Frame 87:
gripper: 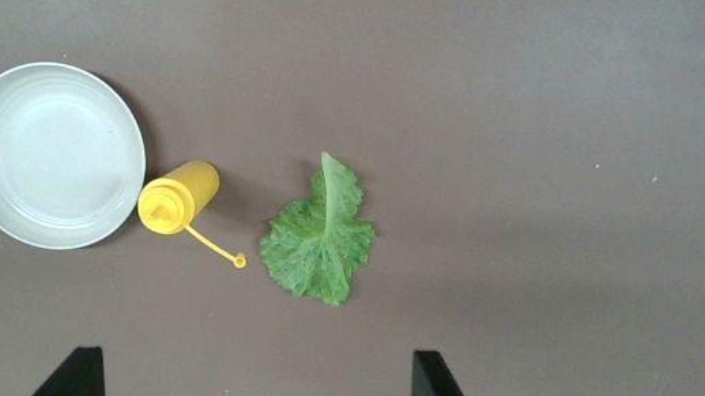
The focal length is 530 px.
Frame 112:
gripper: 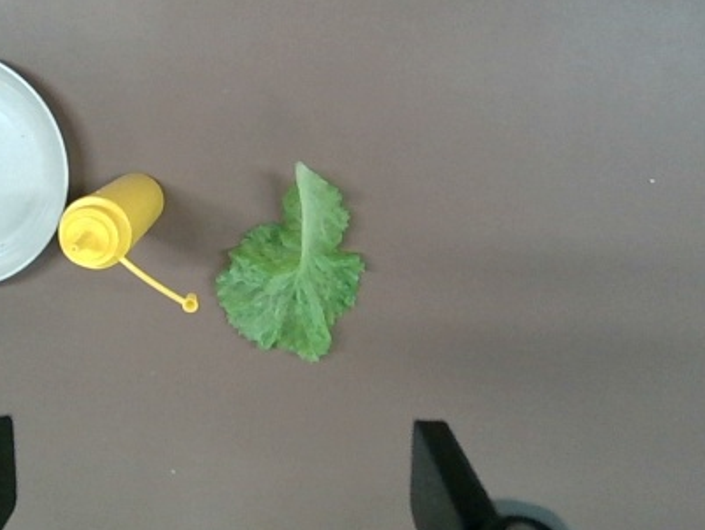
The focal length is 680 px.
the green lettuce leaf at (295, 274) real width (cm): 10.7
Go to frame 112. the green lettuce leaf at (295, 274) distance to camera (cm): 55.8
